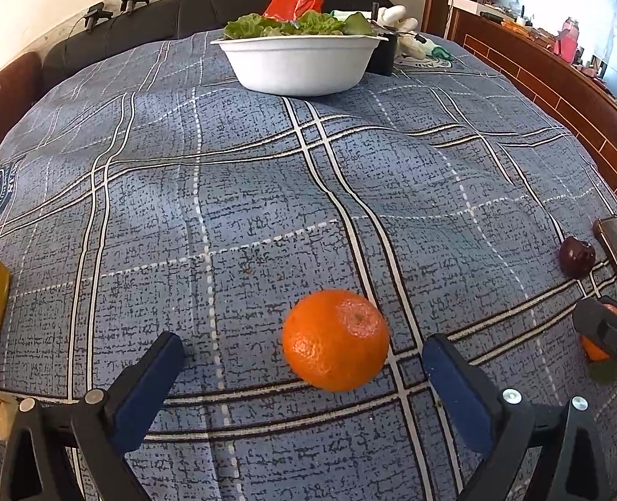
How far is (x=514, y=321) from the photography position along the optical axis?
115 millimetres

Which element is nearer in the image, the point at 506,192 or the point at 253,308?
the point at 253,308

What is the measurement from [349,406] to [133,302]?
112mm

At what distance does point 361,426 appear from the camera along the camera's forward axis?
9.4 cm

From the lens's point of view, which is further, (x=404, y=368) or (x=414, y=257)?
(x=414, y=257)

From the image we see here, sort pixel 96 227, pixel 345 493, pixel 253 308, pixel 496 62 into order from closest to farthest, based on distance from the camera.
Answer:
pixel 345 493 < pixel 253 308 < pixel 96 227 < pixel 496 62

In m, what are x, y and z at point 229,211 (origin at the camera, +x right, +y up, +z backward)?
(-0.041, 0.020, -0.142)

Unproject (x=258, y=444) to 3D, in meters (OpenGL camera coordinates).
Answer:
(-0.019, -0.074, -0.089)

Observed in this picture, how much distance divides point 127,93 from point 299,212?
254mm

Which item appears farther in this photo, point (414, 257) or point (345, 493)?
point (414, 257)

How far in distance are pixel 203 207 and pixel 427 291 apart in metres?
0.121

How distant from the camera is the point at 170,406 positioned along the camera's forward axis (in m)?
0.094

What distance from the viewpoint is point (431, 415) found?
0.095 m

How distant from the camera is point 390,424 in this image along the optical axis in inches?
3.69

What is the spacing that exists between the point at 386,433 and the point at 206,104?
0.809 ft

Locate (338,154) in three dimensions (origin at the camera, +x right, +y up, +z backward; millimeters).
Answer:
(20, 62, -176)

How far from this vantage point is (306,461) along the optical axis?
8.5 cm

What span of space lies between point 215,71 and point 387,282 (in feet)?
0.996

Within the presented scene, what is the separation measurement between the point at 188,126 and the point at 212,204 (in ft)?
0.340

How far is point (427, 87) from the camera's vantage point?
0.233m

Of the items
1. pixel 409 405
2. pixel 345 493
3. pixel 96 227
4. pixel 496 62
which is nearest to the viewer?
pixel 345 493

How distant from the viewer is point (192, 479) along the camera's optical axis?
0.077 metres

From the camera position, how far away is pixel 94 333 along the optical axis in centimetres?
10.9
